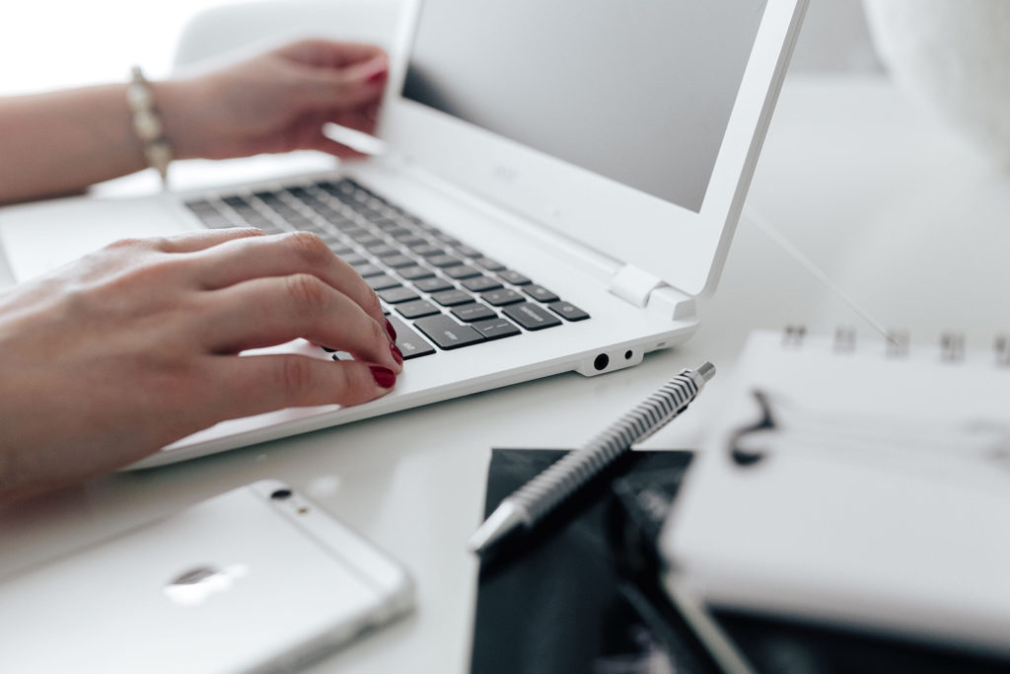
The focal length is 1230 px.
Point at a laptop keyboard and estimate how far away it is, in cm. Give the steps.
Position in the image: (401, 262)
Endpoints: (185, 202), (586, 318)
Size in pixels = √((586 − 185)² + (318 − 202)²) = 417 px
Actual size ≈ 18.7 cm
Distance from the camera = focal length × actual size / size in pixels = 1230 × 18.7 / 417 = 55.2 cm
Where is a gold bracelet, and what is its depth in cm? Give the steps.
Position in the image: (149, 124)
Endpoints: (133, 66), (167, 187)
Size in pixels = √((167 − 133)² + (187 − 66)²) = 126 px
Actual size ≈ 7.3 cm
Distance from the camera = focal length × actual size / size in pixels = 1230 × 7.3 / 126 = 71.3 cm
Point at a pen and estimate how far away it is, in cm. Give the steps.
Position in the image: (589, 459)
Endpoints: (469, 548), (714, 366)
Size in pixels = √((714 − 469)² + (548 − 366)²) = 305 px
Actual size ≈ 9.7 cm
Distance from the camera = focal length × actual size / size in pixels = 1230 × 9.7 / 305 = 39.1 cm
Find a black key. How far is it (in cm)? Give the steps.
Position in the image: (449, 333)
Endpoints: (414, 324), (482, 340)
Size in pixels = √((482 − 414)² + (340 − 324)²) = 70 px
Actual size ≈ 2.8 cm
Distance from the camera = focal length × actual size / size in pixels = 1230 × 2.8 / 70 = 49.2 cm
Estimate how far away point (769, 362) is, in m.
0.369
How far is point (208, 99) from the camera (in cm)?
72.8
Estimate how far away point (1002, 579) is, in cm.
31.0
